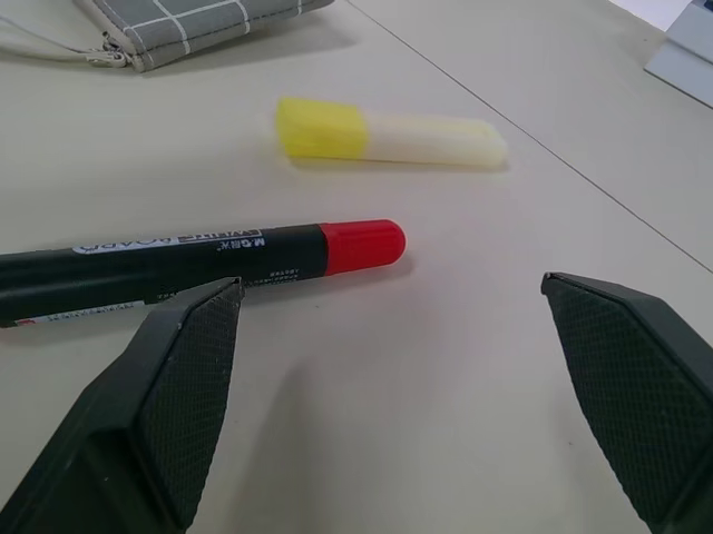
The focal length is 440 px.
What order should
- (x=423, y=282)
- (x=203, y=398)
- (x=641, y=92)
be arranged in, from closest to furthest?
(x=203, y=398)
(x=423, y=282)
(x=641, y=92)

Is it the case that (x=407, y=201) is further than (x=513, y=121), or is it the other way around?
(x=513, y=121)

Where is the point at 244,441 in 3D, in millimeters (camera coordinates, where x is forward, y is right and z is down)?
(108, -26, 43)

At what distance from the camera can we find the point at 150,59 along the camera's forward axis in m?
0.19

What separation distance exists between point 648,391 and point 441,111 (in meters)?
0.20

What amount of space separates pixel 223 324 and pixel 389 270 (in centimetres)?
8.1

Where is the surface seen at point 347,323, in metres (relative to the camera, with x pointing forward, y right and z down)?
(0.139, -0.001, 0.018)

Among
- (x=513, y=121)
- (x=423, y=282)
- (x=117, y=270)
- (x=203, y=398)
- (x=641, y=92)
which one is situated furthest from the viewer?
(x=641, y=92)

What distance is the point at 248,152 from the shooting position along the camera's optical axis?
6.78 inches

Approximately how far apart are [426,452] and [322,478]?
1.14 inches

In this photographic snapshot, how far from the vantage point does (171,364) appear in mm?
64

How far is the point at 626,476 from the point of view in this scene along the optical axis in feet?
0.24

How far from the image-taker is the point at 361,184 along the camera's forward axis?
182 mm

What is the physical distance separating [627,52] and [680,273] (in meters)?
0.31

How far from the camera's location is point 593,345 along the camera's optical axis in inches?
3.24

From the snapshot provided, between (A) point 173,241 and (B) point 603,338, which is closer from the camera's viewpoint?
(B) point 603,338

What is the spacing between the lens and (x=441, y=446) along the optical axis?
119 millimetres

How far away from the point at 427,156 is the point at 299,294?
0.324ft

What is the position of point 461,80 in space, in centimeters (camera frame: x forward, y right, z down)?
(27.3, 6.9, -11.6)

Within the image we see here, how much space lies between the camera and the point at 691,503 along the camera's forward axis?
0.06m

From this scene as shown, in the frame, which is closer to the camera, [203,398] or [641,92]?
[203,398]

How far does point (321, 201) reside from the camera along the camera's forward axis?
168 millimetres

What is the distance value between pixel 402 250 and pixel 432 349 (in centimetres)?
3.8
